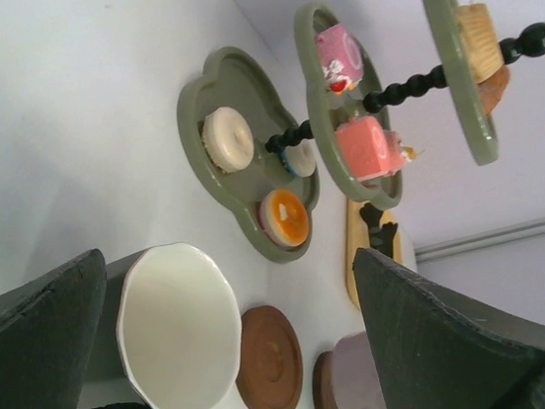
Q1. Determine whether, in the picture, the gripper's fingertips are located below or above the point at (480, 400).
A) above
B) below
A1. A)

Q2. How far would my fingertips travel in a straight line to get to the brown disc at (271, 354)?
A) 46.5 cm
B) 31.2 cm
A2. B)

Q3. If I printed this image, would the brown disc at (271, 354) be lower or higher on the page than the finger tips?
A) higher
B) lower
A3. B)

